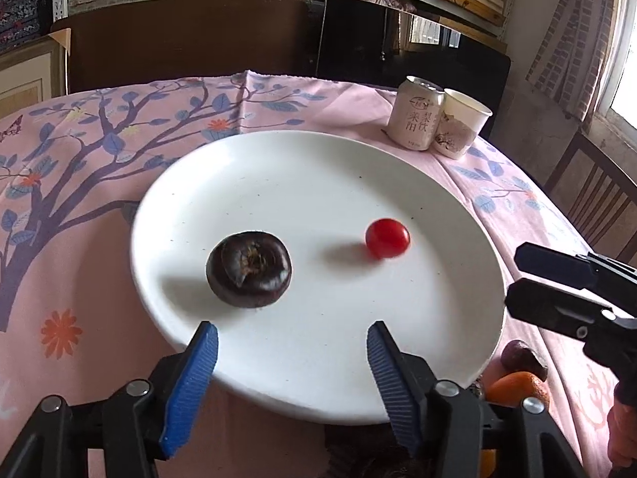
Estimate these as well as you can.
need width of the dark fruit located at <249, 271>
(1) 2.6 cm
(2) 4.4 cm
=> (2)
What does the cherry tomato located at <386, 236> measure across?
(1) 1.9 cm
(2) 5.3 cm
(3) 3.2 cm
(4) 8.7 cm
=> (3)
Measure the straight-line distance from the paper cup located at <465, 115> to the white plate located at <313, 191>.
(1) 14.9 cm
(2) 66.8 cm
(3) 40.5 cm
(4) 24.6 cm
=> (4)
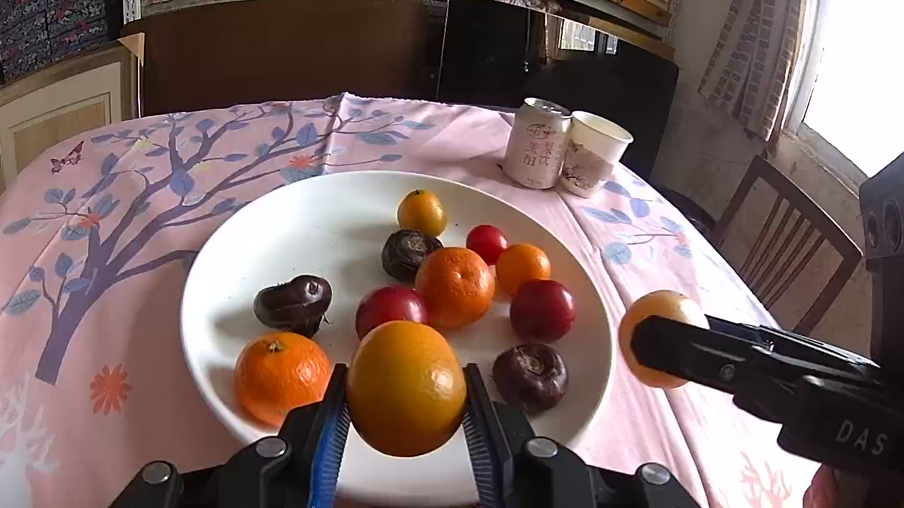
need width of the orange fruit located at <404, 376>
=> 3.2 cm
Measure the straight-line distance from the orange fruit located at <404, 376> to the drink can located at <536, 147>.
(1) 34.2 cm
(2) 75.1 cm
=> (1)
